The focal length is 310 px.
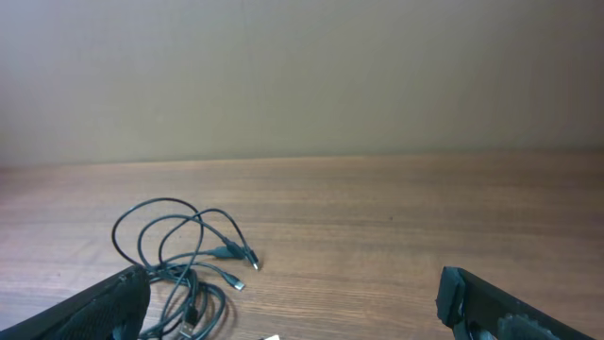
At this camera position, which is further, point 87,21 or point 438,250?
point 87,21

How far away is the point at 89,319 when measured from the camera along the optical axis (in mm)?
68

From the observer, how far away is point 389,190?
0.492m

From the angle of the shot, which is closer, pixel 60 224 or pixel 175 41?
pixel 60 224

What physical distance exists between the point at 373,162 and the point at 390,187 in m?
0.097

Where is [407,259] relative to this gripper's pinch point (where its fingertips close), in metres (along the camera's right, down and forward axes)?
(0.125, 0.069, 0.257)

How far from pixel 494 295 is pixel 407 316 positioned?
24.5 cm

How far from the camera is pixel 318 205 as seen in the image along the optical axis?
0.477 m

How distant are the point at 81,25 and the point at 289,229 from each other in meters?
0.594

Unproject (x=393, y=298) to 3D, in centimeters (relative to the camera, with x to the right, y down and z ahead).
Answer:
(9.5, 13.0, 30.6)

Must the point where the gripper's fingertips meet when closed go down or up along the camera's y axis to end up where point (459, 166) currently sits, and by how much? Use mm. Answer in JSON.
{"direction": "up", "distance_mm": 40}

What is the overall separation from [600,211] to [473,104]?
9.81 inches

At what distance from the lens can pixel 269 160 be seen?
65.5 cm

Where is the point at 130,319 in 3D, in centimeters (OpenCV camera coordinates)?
(-4.7, 4.2, 8.4)

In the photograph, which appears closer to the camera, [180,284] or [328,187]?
[180,284]

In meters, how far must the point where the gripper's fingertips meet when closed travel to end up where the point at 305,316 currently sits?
0.231

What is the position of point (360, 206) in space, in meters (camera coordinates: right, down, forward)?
(0.092, 0.056, 0.462)

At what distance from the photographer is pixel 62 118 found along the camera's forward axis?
0.723 metres

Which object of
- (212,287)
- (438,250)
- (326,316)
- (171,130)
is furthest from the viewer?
(171,130)

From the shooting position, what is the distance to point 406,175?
20.90 inches

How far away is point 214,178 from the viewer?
60.3 cm

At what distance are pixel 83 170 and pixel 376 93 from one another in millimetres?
694

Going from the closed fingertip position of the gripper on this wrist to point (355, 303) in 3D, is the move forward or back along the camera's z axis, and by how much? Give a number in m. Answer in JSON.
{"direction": "forward", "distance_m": 0.211}

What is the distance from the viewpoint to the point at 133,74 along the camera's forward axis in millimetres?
641

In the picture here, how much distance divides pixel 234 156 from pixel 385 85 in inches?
13.93

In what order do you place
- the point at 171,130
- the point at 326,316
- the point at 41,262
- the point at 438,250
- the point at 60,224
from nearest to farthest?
the point at 326,316, the point at 438,250, the point at 41,262, the point at 60,224, the point at 171,130

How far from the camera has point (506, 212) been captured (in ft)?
1.332
